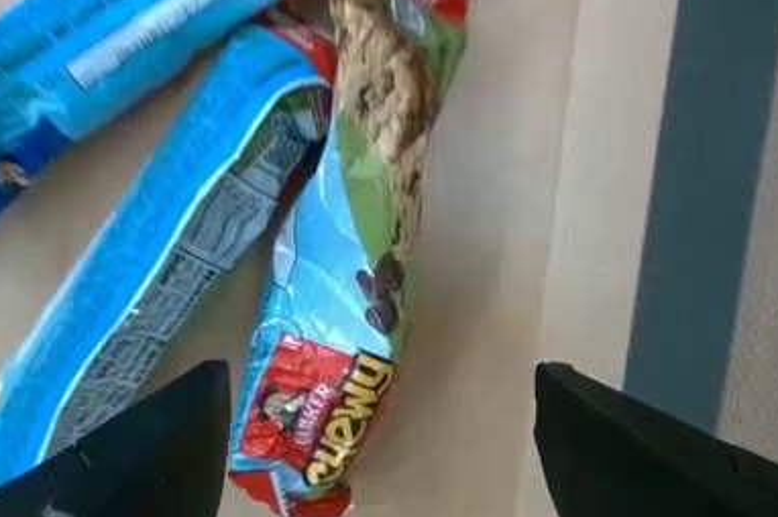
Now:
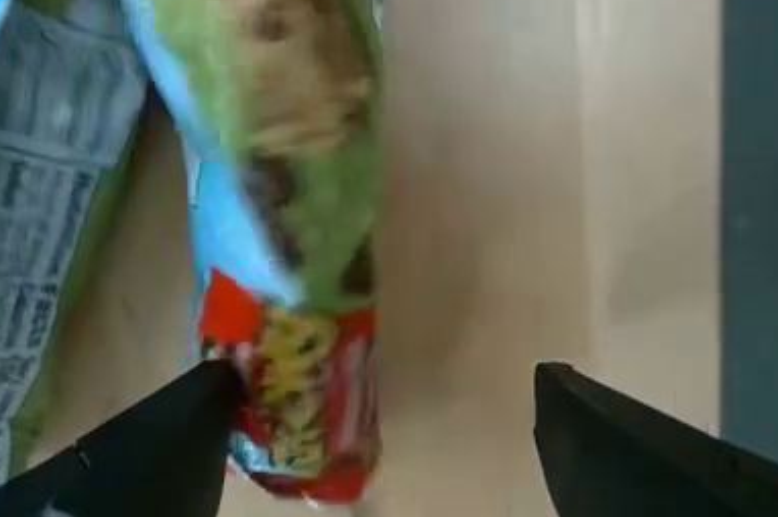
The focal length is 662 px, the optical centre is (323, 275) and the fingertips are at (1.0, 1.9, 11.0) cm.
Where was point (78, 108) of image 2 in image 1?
[224, 230]
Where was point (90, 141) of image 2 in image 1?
[223, 251]
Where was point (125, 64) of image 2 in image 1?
[263, 207]
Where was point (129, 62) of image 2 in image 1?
[266, 207]
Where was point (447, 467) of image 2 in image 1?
out of view
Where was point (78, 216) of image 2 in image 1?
[196, 298]
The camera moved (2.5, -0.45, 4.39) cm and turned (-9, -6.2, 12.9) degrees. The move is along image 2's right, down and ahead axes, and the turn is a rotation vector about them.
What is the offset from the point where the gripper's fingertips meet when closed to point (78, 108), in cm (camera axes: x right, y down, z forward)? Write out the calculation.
Match in image 1: (224, 230)
Lens distortion: small
Corrected for the turn = (224, 230) rotated by (9, 6.2, -12.9) degrees = (275, 141)
Parallax in x = 275 - 78 = 197 px
Pixels from centre = 275 - 323 = -48 px
Depth = (focal length * move right - pixels from centre * move ahead) / parallax = (662 * 2.5 - (-48) * 4.39) / 197 = (1655 - (-210.72)) / 197 = 1865.72 / 197 = 9.5 cm
Right of the camera = (x - centre x) * depth / focal length = (78 - 323) * 9.5 / 662 = -3.5 cm
Down from the camera = (y - centre y) * depth / focal length = (108 - 275) * 9.5 / 662 = -2.4 cm
Offset = (right, down, depth) - fingertips = (-3.5, -2.4, 9.5) - (1.0, 1.9, 11.0) = (-4.5, -4.3, -1.5) cm
Between the fingers? no
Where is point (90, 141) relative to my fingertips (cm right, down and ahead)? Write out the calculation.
Match in image 1: (223, 251)
Lens distortion: small
Corrected for the turn = (223, 251) rotated by (9, 6.2, -12.9) degrees = (279, 162)
Parallax in x = 279 - 90 = 189 px
Pixels from centre = 279 - 323 = -44 px
Depth = (focal length * move right - pixels from centre * move ahead) / parallax = (662 * 2.5 - (-44) * 4.39) / 189 = (1655 - (-193.16)) / 189 = 1848.16 / 189 = 9.8 cm
Right of the camera = (x - centre x) * depth / focal length = (90 - 323) * 9.8 / 662 = -3.4 cm
Down from the camera = (y - centre y) * depth / focal length = (141 - 275) * 9.8 / 662 = -2.0 cm
Offset = (right, down, depth) - fingertips = (-3.4, -2.0, 9.8) - (1.0, 1.9, 11.0) = (-4.4, -3.9, -1.2) cm
Between the fingers? no
